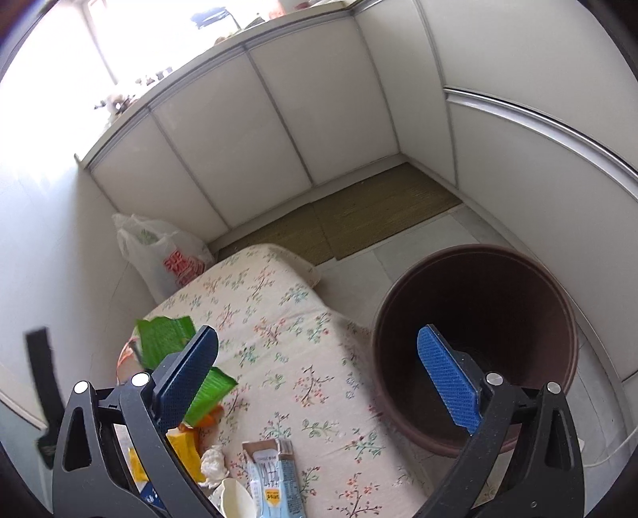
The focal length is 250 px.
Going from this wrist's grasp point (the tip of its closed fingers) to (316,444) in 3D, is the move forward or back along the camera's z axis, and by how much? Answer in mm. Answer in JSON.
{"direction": "forward", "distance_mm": 91}

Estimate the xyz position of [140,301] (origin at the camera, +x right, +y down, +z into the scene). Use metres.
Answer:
(-0.711, 0.163, 0.785)

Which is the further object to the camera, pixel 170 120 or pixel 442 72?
pixel 170 120

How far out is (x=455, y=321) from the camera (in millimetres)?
384

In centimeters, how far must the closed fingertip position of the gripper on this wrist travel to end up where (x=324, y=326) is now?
21.0

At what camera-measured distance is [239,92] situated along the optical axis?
66.7 cm

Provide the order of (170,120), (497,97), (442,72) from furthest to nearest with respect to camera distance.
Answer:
1. (170,120)
2. (442,72)
3. (497,97)

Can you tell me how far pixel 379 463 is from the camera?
0.183 m

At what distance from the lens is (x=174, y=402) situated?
6.3 cm

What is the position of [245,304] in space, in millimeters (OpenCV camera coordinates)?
(-130, 77, 418)

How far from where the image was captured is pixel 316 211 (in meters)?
0.999

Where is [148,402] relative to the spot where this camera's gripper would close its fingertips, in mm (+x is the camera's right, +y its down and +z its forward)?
(-56, 9, -75)

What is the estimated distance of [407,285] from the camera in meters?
0.297

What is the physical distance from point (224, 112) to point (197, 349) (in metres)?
0.873

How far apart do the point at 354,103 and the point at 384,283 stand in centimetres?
65.8

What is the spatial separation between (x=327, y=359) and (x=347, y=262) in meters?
0.479

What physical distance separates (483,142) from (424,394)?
0.554 meters

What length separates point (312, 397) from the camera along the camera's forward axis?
0.871 feet

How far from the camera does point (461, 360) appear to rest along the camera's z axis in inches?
2.94

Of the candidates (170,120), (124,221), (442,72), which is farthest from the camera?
(124,221)

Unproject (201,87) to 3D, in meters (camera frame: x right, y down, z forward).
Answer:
(-0.401, -0.594, 0.615)

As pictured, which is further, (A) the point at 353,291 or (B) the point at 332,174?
(B) the point at 332,174

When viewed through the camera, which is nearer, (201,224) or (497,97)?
(497,97)

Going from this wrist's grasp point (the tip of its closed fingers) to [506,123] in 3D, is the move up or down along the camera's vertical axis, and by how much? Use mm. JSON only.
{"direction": "up", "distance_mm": 307}

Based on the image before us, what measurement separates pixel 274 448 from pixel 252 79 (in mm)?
945

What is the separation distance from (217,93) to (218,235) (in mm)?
598

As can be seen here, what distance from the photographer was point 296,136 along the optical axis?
2.700ft
